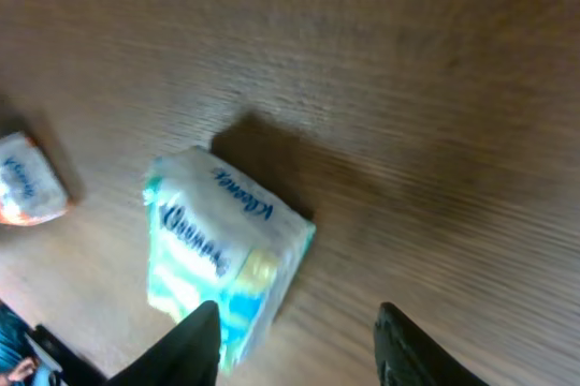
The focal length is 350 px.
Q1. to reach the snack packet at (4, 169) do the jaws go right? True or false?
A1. false

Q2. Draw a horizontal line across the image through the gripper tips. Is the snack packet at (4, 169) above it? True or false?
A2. True.

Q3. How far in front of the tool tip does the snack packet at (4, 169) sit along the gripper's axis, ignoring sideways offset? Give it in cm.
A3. Roughly 10.4 cm.

